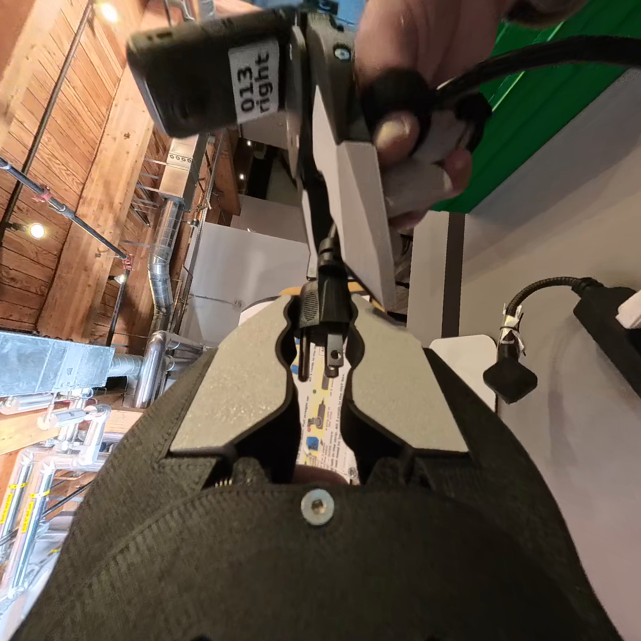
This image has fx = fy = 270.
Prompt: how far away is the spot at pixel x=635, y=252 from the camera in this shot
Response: 24.1 centimetres

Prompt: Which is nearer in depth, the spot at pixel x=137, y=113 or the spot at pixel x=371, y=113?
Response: The spot at pixel x=371, y=113

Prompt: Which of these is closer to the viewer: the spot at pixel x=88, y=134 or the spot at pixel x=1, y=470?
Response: The spot at pixel x=1, y=470

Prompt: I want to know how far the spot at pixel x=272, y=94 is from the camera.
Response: 16.9 centimetres

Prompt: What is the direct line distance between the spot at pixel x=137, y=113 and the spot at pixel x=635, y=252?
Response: 406.6 centimetres

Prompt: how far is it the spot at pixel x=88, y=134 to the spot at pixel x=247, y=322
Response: 381.0 centimetres

